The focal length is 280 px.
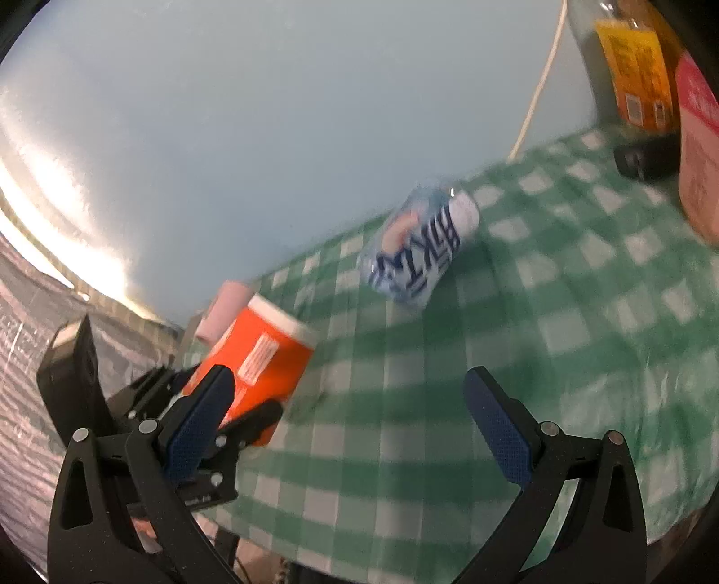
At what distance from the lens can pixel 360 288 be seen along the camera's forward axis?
0.305m

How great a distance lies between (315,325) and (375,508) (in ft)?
0.683

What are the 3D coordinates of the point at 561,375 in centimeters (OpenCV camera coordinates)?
(13.7, 5.5, 13.4)

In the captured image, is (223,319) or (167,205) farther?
(167,205)

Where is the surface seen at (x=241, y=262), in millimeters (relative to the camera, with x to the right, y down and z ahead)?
(-194, -52, 474)

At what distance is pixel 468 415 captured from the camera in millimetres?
162

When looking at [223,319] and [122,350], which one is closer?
[223,319]

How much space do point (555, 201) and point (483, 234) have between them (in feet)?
0.275

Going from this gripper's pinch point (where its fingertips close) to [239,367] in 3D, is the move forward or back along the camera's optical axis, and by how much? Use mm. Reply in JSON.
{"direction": "forward", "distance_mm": 33}

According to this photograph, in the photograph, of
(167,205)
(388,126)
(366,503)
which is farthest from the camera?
(167,205)

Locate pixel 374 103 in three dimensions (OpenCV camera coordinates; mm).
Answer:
(28, -205, 253)

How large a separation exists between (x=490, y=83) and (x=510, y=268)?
0.210 metres

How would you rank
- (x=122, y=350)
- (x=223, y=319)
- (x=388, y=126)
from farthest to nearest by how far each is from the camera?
(x=122, y=350) > (x=223, y=319) > (x=388, y=126)

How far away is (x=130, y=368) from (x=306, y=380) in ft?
2.087

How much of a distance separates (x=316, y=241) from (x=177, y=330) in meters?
0.566

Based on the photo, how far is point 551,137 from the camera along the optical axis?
234 mm

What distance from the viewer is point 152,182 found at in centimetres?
33.6

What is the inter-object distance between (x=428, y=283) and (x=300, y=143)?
23.0 centimetres

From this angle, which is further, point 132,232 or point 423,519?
point 132,232

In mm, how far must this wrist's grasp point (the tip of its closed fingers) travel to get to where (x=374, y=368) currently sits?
111

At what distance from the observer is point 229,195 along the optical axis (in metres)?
0.361

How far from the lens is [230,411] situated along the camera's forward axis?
15.4cm

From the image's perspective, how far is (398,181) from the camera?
1.081 ft

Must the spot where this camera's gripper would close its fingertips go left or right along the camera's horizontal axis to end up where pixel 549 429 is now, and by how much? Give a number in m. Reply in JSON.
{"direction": "right", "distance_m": 0.061}

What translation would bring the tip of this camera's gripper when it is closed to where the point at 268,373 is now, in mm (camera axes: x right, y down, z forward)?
(-53, 17, 38)

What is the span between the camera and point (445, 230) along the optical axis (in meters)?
0.206

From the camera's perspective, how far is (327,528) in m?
0.160
